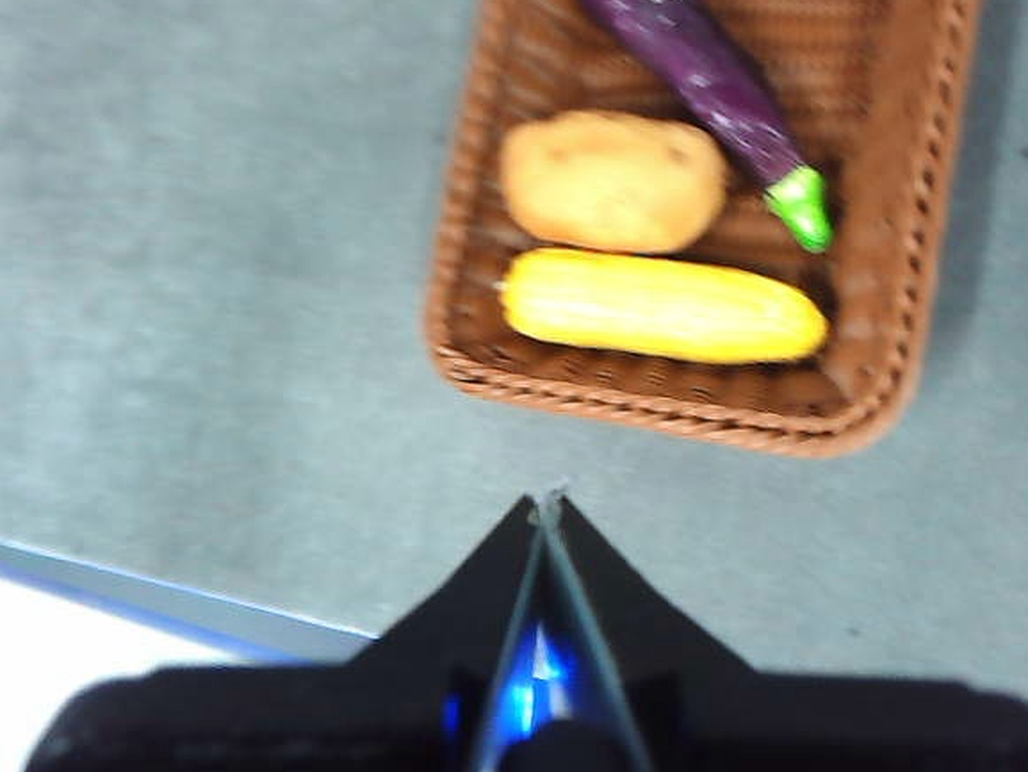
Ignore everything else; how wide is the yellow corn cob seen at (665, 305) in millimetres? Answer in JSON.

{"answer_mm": 40}

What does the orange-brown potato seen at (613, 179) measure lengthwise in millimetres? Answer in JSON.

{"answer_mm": 95}

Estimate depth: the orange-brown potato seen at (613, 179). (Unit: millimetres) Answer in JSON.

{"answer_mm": 318}

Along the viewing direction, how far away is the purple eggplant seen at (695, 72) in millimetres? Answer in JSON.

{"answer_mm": 335}

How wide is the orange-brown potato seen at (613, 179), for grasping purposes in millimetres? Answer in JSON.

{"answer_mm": 56}

